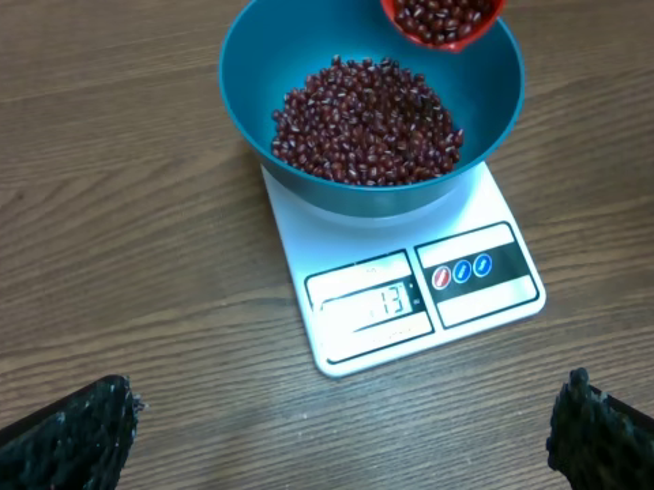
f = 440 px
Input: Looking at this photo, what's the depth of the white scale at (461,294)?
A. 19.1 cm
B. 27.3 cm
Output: B
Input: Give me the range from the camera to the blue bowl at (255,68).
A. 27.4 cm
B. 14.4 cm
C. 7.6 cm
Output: A
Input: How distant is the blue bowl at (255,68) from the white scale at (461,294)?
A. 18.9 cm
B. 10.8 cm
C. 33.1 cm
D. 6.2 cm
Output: A
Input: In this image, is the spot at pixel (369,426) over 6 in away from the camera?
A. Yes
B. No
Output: A
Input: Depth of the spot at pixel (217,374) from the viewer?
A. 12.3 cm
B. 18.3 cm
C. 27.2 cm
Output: C
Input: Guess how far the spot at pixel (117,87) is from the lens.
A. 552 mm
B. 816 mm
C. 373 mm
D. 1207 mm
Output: C
